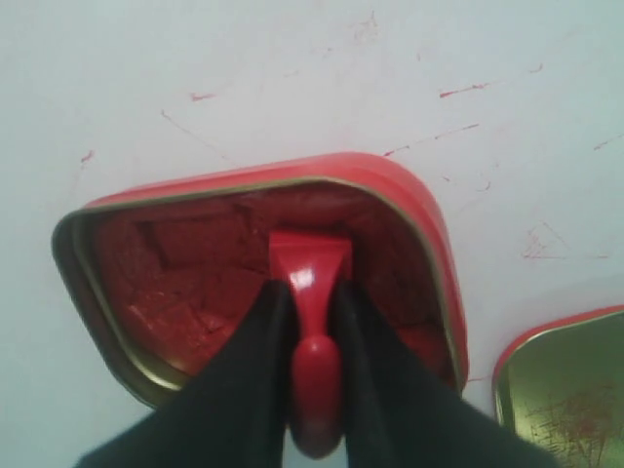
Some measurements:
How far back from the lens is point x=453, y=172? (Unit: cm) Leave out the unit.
18.6

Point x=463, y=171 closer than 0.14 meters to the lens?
No

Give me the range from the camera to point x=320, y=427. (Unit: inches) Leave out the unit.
3.8

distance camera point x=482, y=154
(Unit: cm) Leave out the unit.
18.5

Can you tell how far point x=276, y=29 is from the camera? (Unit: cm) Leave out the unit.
16.7

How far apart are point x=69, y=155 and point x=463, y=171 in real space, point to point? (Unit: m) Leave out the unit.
0.146

